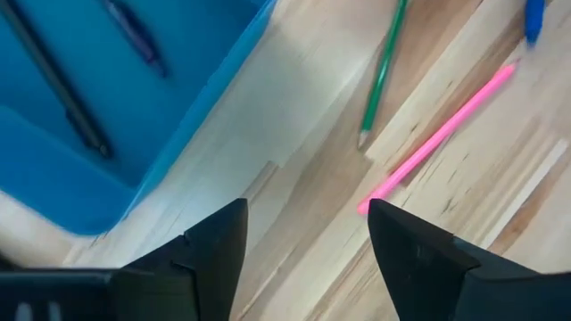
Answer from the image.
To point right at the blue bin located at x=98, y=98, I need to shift 14.6cm to the left and 2.9cm up.
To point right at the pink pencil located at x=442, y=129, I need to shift 11.1cm to the right and 0.3cm up.
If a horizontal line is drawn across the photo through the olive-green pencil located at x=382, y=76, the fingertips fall below it.
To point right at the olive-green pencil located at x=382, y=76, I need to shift 6.1cm to the right and 4.3cm up.
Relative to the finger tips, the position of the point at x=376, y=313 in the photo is lower.
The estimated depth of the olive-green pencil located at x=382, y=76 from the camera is 21.9cm.
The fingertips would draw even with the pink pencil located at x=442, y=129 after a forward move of 12.5cm.
